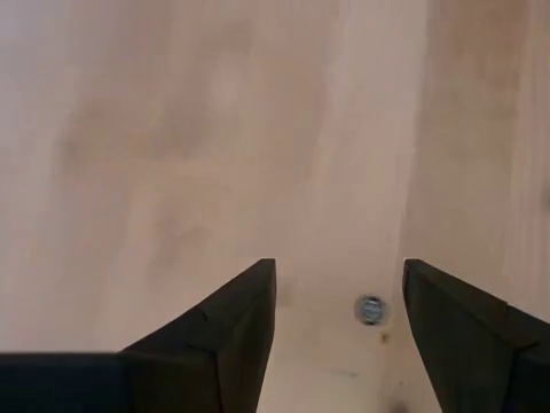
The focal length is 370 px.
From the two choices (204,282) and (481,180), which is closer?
(481,180)

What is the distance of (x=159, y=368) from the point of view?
40 millimetres

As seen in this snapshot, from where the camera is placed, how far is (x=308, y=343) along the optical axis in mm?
174

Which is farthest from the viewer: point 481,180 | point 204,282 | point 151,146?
point 151,146

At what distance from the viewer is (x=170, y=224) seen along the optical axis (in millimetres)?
201

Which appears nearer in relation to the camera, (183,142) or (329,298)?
(329,298)

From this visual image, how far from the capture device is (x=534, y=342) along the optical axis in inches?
2.18

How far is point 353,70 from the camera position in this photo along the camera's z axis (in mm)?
195

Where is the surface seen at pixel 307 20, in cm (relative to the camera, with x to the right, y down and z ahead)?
(1.9, -10.4, 20.6)

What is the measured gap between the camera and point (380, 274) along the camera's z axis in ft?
0.566

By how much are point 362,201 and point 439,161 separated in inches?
1.69

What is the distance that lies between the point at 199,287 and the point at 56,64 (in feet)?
0.533

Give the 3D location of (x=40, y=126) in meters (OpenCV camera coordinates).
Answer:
(-0.135, -0.046, 0.230)

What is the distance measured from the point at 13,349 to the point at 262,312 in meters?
0.190

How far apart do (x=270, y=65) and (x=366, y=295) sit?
0.132 meters

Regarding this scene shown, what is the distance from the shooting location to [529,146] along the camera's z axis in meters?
0.168

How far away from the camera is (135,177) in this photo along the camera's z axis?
0.211 metres
